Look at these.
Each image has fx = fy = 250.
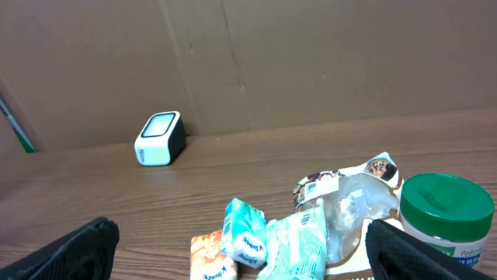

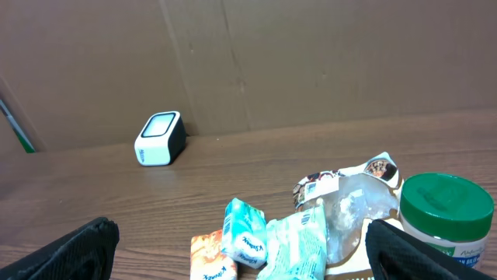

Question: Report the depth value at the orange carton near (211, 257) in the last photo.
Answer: The orange carton near (211, 257) in the last photo appears at a camera distance of 11 inches.

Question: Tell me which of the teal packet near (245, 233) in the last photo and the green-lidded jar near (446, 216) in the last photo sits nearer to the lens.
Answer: Depth-wise, of the teal packet near (245, 233) in the last photo and the green-lidded jar near (446, 216) in the last photo, the nearer is the green-lidded jar.

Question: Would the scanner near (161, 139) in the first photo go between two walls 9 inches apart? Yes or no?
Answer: Yes.

